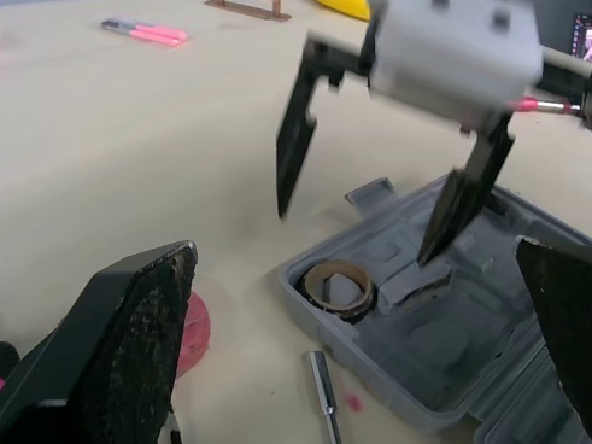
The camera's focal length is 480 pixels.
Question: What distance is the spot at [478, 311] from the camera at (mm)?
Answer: 262 mm

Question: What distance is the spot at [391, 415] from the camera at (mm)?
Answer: 219 mm

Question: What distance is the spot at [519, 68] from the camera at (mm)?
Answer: 139 mm

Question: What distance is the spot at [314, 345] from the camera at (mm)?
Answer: 246 mm

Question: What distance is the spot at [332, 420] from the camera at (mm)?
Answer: 212 mm

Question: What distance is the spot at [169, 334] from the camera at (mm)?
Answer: 88 mm

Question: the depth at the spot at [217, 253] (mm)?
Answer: 291 mm

